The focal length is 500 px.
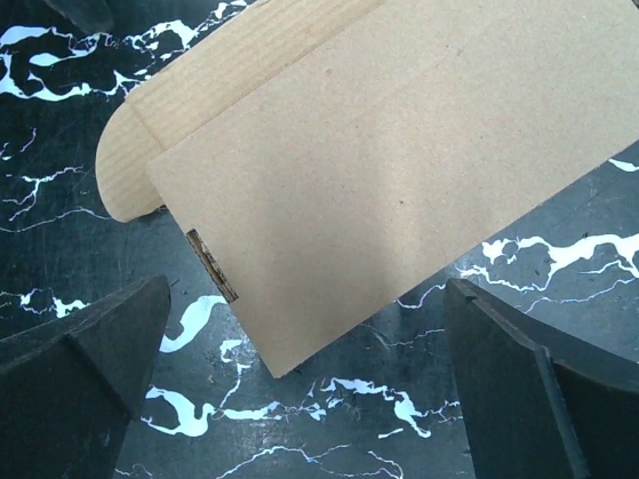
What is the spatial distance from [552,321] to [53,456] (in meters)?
0.20

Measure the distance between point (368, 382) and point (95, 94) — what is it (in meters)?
0.19

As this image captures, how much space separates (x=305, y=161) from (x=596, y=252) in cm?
13.6

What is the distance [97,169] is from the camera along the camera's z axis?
0.720ft

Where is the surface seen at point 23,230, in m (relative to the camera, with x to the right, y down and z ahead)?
(-0.146, -0.005, 0.245)

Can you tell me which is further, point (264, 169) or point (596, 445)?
point (264, 169)

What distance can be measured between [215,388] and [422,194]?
13.3 centimetres

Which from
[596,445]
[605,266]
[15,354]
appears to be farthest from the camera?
[605,266]

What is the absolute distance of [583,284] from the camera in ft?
0.70

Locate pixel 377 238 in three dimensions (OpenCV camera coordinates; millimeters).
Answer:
(20, 0, 172)

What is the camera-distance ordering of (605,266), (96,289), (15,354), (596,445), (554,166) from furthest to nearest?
(96,289) > (605,266) > (554,166) > (15,354) > (596,445)

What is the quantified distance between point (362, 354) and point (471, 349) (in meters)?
0.11

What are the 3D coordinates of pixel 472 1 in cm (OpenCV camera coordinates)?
(5.4, -8.4, 17.2)

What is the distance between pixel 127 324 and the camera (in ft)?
0.40

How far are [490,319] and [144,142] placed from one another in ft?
0.56

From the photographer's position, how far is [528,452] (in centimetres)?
8.9

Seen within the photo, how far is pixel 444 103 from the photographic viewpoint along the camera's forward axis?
0.17 m

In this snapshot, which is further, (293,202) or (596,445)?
(293,202)

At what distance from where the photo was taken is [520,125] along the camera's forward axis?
0.553 ft

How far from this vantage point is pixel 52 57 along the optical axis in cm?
24.6

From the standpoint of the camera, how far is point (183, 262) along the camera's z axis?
23.5cm

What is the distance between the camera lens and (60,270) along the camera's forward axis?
0.24 m
